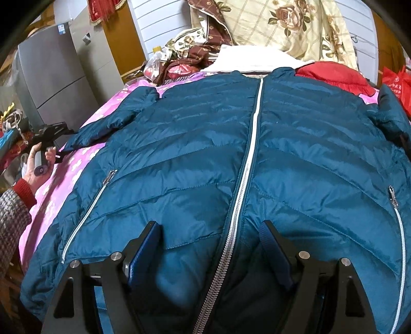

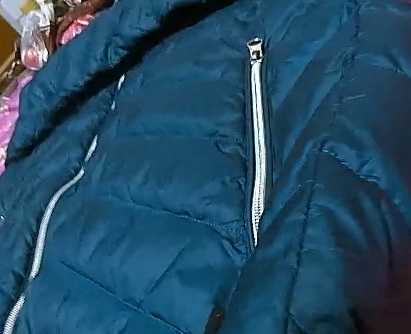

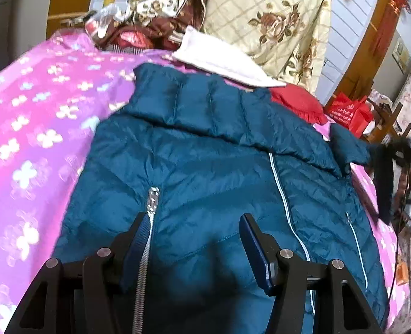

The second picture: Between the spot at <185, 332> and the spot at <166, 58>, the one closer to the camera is the spot at <185, 332>.
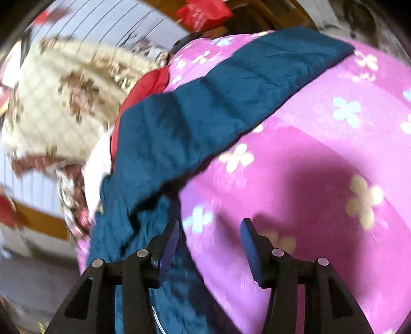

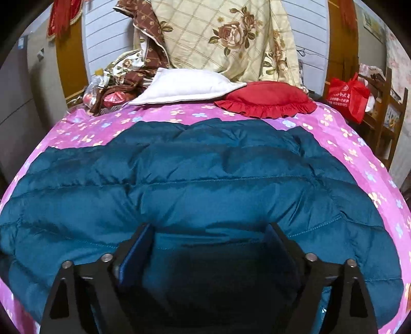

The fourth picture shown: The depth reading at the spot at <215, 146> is 0.195 m.
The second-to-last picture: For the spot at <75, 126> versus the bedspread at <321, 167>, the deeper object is the spot at <75, 126>.
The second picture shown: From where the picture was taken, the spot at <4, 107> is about 1.067 m away.
